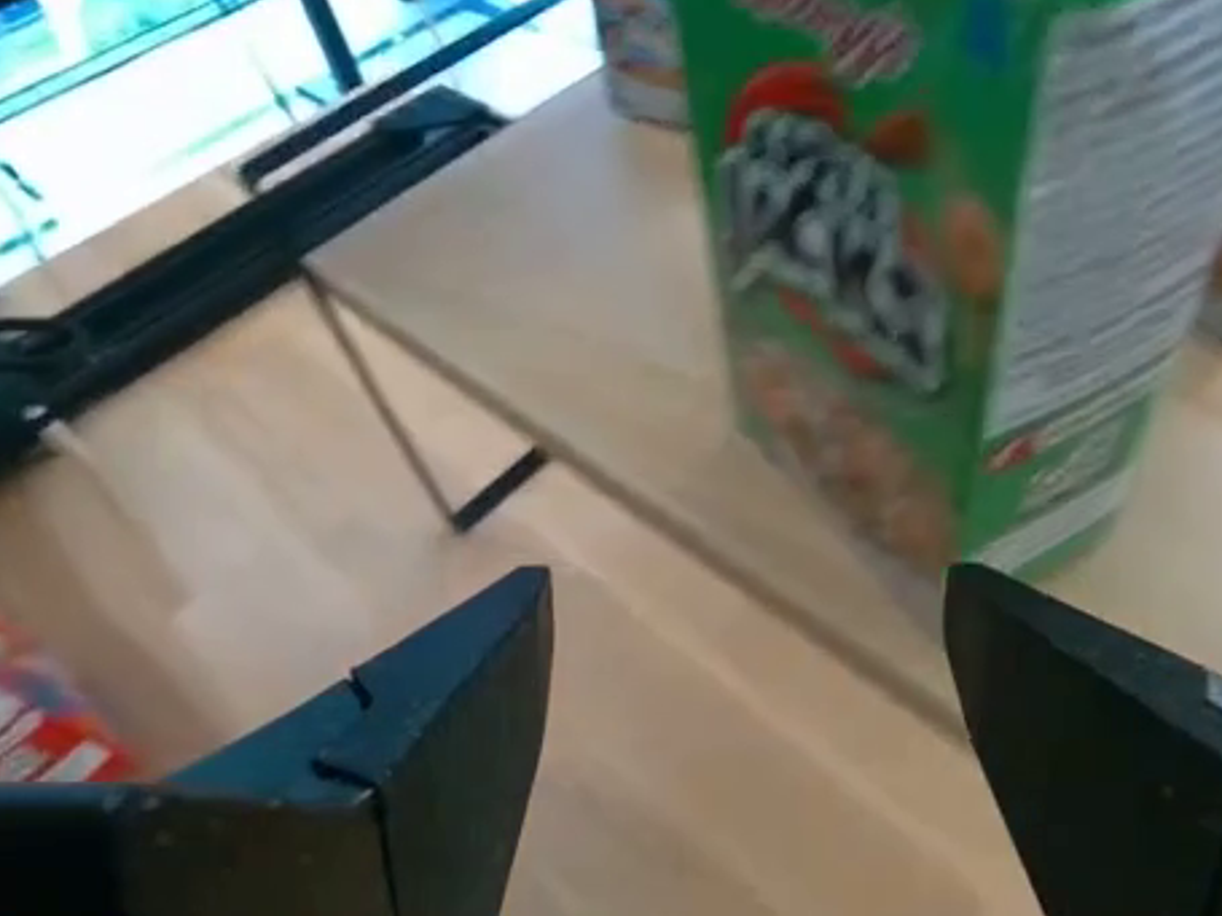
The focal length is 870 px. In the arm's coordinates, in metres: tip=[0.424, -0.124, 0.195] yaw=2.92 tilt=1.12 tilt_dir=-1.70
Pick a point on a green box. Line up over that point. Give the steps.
Green box: at (978, 124)
Going straight down, the gripper lands at: (799, 782)
Gap right in the picture ≈ 0.030 m
Gap up in the picture ≈ 0.027 m
Picture right, in the arm's axes = (cos(yaw), sin(yaw)) = (cos(2.92), sin(2.92)) = (-0.976, 0.220)
Picture up, in the arm's axes = (-sin(yaw), cos(yaw)) = (-0.220, -0.976)
Move = gap right × picture right + gap up × picture up = 0.030 × (-0.976, 0.220) + 0.027 × (-0.220, -0.976) = (-0.035, -0.020) m
Goal = tip + move = (0.424, -0.124) + (-0.035, -0.020) = (0.389, -0.144) m
Distance to move = √((-0.035)² + (-0.020)²) = 0.040 m
Already lined up (within 0.02 m)? 0.040 ≥ 0.02, so no
